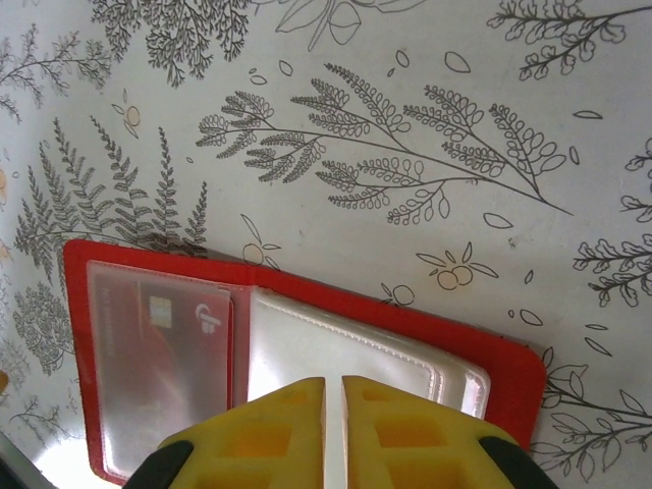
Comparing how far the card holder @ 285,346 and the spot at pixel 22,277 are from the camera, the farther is the spot at pixel 22,277.
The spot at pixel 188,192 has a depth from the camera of 14.1 centimeters.
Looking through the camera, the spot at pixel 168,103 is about 13.8 centimeters away.
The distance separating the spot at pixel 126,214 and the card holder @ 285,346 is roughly 9.1 centimeters.
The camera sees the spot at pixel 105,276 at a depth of 14.3 centimeters.
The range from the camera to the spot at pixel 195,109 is 13.3 centimeters.
